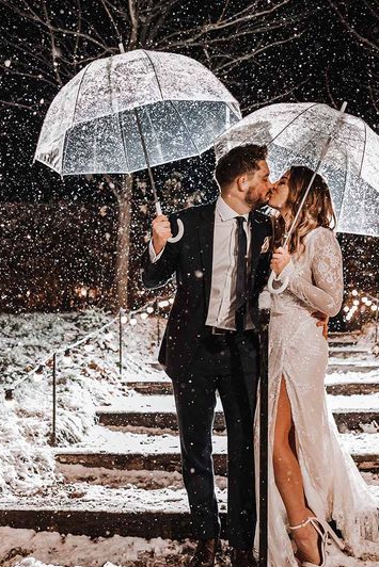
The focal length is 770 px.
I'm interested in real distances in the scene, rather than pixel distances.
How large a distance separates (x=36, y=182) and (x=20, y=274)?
4.93 m

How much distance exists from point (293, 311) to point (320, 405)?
52cm

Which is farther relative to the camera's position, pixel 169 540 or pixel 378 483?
pixel 378 483

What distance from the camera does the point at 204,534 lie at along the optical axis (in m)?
4.02

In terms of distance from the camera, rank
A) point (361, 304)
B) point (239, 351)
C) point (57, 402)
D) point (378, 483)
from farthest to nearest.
point (361, 304) → point (57, 402) → point (378, 483) → point (239, 351)

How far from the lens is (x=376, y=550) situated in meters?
4.22

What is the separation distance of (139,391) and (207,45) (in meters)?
8.93

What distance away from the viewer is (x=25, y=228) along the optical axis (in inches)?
627

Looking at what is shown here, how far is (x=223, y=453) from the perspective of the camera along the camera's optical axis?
6.01m

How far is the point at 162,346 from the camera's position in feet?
13.8

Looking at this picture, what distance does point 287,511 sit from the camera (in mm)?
3956

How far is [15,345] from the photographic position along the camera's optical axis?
38.5 ft

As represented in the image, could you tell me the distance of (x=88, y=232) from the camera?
1606cm

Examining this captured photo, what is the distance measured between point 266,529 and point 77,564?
1.28 meters

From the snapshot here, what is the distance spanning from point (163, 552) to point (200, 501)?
685mm

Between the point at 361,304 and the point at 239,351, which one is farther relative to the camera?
the point at 361,304

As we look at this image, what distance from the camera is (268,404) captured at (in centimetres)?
392

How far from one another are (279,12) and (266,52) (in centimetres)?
88

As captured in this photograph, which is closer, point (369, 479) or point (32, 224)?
point (369, 479)

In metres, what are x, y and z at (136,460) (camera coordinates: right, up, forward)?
(-0.42, -1.39, 6.01)

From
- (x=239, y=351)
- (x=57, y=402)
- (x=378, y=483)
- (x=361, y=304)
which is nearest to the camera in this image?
(x=239, y=351)

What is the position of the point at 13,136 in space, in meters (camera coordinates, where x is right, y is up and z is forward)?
(-4.23, 3.53, 18.43)

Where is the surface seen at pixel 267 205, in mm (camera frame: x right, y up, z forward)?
(420, 423, 4142)
